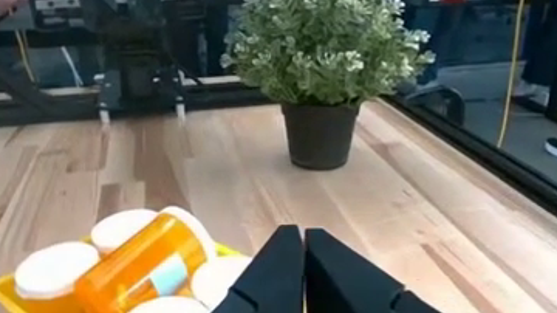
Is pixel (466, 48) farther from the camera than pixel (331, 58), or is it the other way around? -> Pixel (466, 48) is the more distant one.
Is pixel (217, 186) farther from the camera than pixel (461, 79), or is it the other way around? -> Pixel (461, 79) is the more distant one.
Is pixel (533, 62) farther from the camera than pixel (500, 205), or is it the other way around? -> Pixel (533, 62) is the more distant one.
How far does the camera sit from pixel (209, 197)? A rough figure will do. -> I'd estimate 20 inches.
